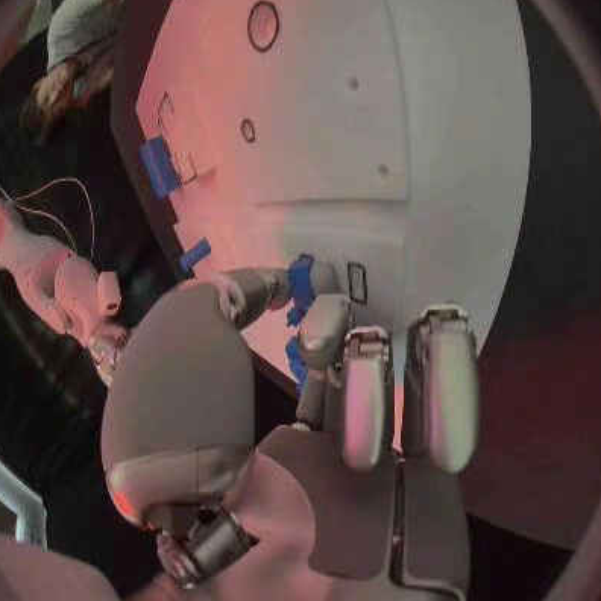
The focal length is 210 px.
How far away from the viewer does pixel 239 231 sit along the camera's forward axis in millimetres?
187

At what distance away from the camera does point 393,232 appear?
96 millimetres

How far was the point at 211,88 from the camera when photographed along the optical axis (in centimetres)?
10.8

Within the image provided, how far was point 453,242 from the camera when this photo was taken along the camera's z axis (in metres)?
0.078

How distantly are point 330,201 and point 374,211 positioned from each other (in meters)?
0.026

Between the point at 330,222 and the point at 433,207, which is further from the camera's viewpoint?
the point at 330,222

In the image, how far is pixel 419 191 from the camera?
0.078m

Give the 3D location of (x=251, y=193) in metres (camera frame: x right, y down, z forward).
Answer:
(-0.036, -0.063, 0.141)

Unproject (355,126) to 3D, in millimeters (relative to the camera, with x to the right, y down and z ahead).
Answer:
(25, -61, 76)

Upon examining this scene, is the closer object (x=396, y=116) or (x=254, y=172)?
(x=396, y=116)

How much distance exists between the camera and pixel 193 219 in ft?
0.800

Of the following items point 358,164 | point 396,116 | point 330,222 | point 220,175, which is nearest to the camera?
point 396,116

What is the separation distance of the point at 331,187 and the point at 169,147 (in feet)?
0.726

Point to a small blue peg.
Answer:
(301,281)

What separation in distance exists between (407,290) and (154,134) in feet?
1.068

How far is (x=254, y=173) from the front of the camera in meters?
0.129

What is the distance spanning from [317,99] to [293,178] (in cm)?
4.0

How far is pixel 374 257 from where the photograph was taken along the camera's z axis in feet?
0.356
